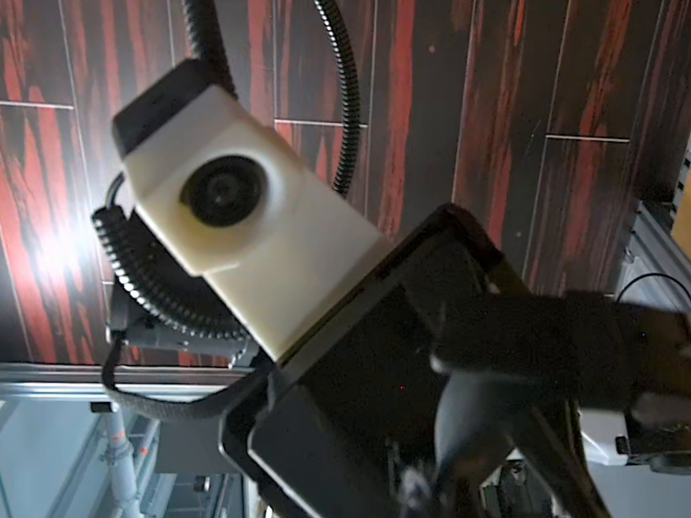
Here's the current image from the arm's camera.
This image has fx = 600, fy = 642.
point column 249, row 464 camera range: 18.4 cm
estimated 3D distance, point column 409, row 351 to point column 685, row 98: 67.6 cm
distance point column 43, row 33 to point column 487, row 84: 50.2 cm
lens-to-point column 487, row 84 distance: 68.7 cm
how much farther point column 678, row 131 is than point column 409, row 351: 52.2 cm
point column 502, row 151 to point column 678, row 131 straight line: 22.6 cm
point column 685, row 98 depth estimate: 67.7 cm
